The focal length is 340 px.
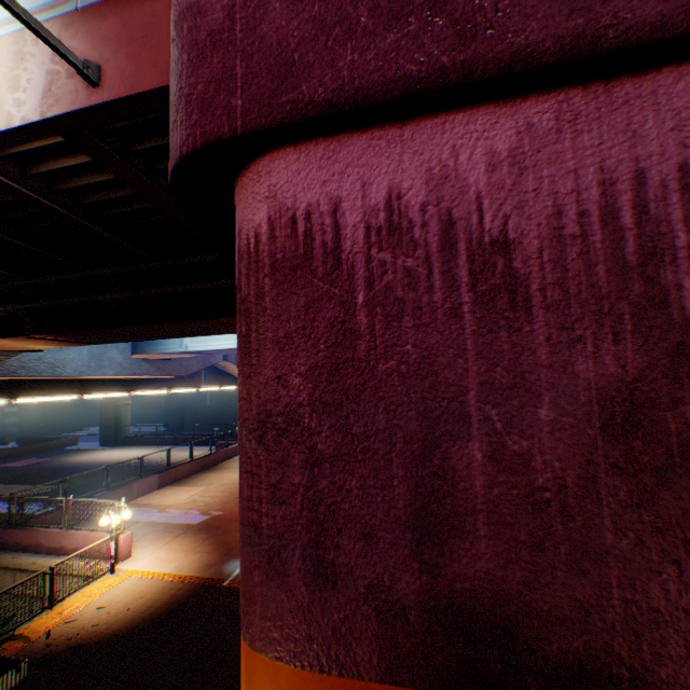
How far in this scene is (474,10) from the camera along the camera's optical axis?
68.4 inches

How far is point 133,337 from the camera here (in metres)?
8.96

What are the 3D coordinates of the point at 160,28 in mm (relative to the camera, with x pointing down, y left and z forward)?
(-3018, 1764, 3291)

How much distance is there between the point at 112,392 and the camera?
15328 mm

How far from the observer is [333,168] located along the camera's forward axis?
193 centimetres

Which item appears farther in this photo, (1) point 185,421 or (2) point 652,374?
(1) point 185,421

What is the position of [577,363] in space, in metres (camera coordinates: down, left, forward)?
(0.09, -1.06, 1.57)

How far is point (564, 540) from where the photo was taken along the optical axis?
5.00 feet

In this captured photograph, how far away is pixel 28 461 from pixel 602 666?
43.8 metres

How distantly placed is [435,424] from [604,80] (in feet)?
6.02

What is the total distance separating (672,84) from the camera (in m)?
1.58

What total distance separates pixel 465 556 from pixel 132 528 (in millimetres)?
18893

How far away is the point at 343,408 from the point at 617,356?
1.28 meters

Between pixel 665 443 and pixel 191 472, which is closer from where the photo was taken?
pixel 665 443

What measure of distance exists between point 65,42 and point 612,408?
5.70 metres

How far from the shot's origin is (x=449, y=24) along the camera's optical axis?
1.76 m

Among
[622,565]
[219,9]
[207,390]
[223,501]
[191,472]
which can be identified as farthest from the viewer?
[207,390]

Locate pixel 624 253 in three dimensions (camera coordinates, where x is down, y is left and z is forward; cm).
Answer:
(-41, -127, 157)

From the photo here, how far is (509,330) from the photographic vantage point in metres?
1.65

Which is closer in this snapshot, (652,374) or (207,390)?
(652,374)

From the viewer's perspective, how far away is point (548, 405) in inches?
62.4

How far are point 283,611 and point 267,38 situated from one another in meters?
3.19

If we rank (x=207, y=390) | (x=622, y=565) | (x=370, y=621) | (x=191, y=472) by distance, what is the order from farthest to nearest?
1. (x=207, y=390)
2. (x=191, y=472)
3. (x=370, y=621)
4. (x=622, y=565)
